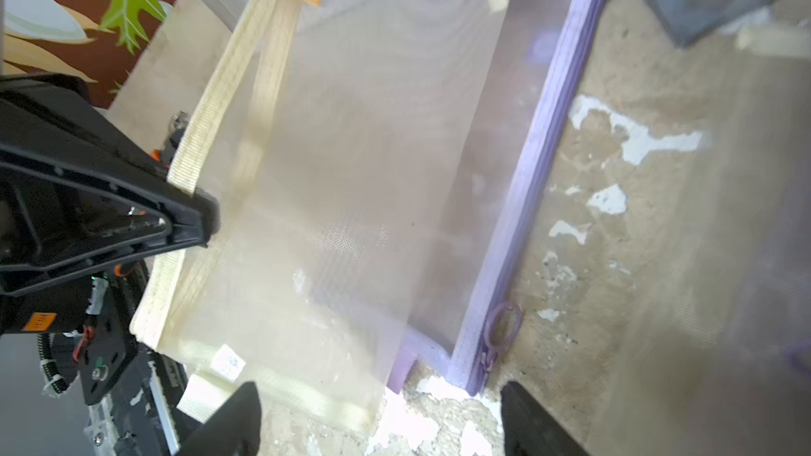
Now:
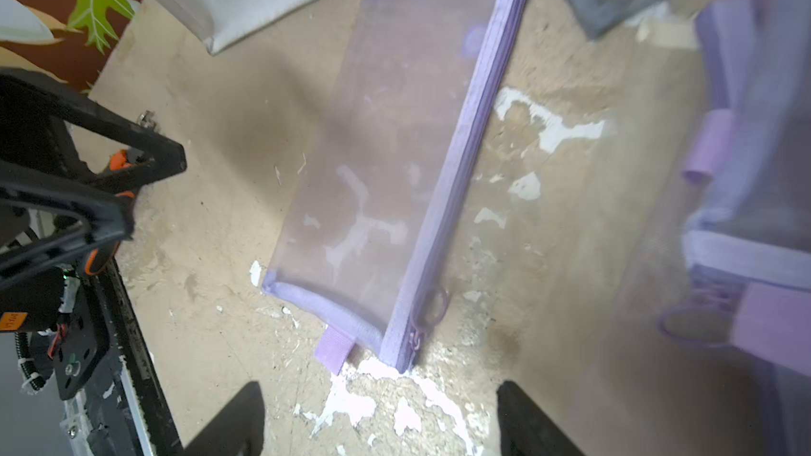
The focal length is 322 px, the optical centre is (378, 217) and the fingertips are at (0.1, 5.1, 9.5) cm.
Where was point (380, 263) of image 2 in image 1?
[441, 277]
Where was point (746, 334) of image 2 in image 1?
out of view
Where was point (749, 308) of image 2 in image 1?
out of view
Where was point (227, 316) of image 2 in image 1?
[268, 325]
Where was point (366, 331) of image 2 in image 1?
[429, 348]
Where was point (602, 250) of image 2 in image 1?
[705, 270]
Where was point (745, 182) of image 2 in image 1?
out of view
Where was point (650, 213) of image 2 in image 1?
[764, 231]
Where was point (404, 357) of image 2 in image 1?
[476, 379]
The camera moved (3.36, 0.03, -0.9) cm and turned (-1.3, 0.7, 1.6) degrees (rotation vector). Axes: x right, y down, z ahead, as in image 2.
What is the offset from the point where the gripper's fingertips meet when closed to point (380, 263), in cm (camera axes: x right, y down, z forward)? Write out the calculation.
In image 1: (441, 277)
Lens distortion: small
Corrected for the turn = (441, 277) rotated by (1.3, -0.7, -1.6) degrees = (438, 268)
Shift in x = 438 − 380 = 58 px
Pixels from centre = 438 − 378 = 60 px
Depth = (focal length × move right − pixels from centre × move ahead) / shift = (322 × 3.36 − 60 × (-0.9)) / 58 = (1081.92 − (-54)) / 58 = 1135.92 / 58 = 19.6 cm
Right of the camera ≈ 0.2 cm
Down from the camera ≈ 2.6 cm
Offset = (right, down, depth) − fingertips = (0.2, 2.6, 19.6) − (0.1, 5.1, 9.5) = (0.1, -2.5, 10.1) cm
Between the fingers? no
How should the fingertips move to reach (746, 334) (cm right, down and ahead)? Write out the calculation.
In image 1: out of view, so can't triangulate
Depth ≈ 9.2 cm
Right of the camera ≈ 10.6 cm
Down from the camera ≈ 3.1 cm
Offset = (right, down, depth) − fingertips = (10.6, 3.1, 9.2) − (0.1, 5.1, 9.5) = (10.5, -2.0, -0.3) cm
Between the fingers? no
